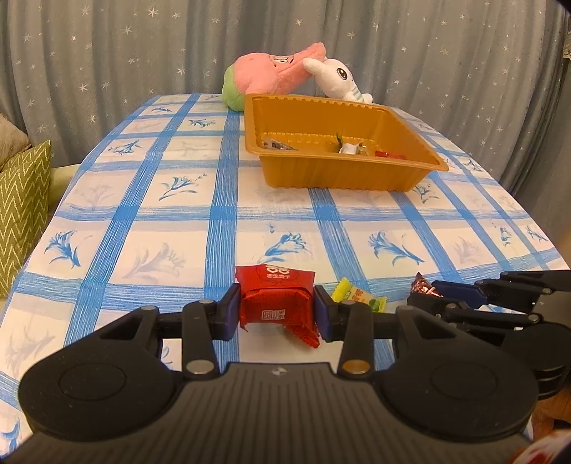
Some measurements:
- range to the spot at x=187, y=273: 9 inches.
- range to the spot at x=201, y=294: 8 inches.
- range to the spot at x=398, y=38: 25 inches.
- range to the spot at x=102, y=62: 22 inches.
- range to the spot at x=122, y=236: 9 inches.
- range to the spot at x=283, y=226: 11 inches.
